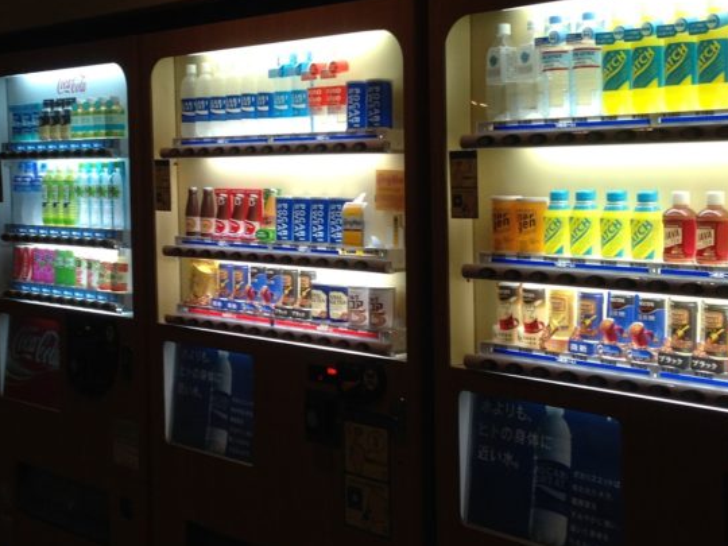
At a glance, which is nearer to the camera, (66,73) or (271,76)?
(271,76)

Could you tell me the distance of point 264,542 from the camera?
3365 millimetres

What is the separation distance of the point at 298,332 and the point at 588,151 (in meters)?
1.00

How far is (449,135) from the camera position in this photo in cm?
276

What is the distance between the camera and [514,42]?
2817 mm

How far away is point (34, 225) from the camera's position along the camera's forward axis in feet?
14.6

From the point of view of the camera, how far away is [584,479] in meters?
2.66

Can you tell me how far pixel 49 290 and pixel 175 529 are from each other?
1210 mm

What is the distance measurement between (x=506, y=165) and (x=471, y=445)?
0.75 meters

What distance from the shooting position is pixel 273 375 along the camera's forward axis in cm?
327

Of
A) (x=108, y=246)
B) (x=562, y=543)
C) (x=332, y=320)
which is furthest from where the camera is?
(x=108, y=246)

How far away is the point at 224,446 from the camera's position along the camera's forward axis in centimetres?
353

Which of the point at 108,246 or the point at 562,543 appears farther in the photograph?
the point at 108,246

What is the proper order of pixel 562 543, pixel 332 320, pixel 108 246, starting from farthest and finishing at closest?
pixel 108 246
pixel 332 320
pixel 562 543

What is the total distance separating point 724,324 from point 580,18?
85 centimetres

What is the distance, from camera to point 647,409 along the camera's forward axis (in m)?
2.40

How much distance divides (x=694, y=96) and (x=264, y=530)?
183 centimetres

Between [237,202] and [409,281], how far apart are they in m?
0.89

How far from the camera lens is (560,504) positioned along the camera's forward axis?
270 cm

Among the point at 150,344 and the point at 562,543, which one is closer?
the point at 562,543

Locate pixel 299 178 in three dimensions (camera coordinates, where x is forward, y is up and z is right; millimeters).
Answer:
(3557, 312, -212)

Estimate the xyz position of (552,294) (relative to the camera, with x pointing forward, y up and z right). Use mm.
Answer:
(2768, -55, 479)

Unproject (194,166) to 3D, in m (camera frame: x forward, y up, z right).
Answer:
(3.78, 0.38, -0.60)
